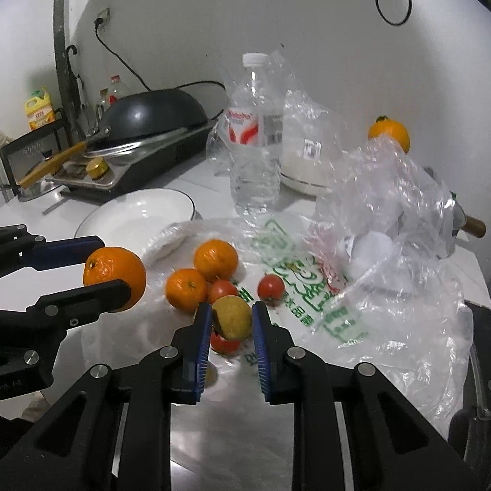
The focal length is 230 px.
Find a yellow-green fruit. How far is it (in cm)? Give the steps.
Position in the image: (230, 311)
Edges: (231, 295), (231, 340)
Apparent size = 340 − 295 = 45 px
Physical size ≈ 2.5 cm
Depth = focal length × physical size / apparent size = 230 × 2.5 / 45 = 12.8 cm
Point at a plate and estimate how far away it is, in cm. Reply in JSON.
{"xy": [128, 222], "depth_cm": 33.4}
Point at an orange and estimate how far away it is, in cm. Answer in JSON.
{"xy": [107, 263], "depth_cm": 12.5}
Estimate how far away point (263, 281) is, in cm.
21.4
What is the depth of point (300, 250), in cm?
23.9
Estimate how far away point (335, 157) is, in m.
0.327
